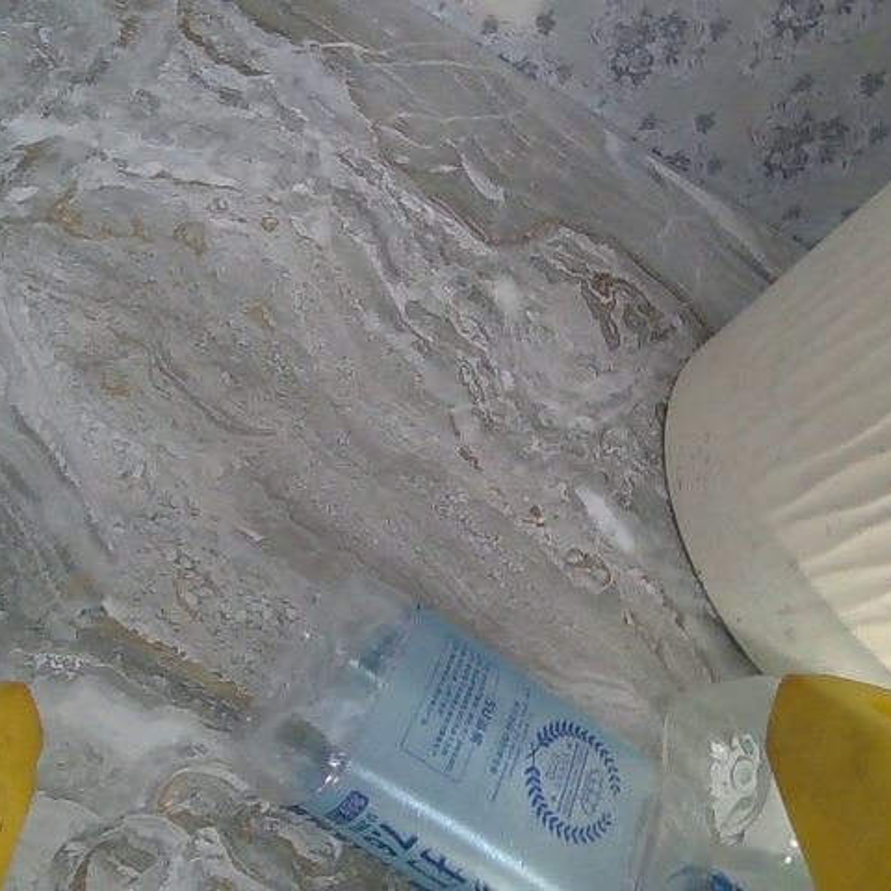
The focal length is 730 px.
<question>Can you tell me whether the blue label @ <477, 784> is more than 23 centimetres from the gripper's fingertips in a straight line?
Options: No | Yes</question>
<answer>No</answer>
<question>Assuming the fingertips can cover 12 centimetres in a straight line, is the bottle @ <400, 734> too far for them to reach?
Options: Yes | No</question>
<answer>No</answer>
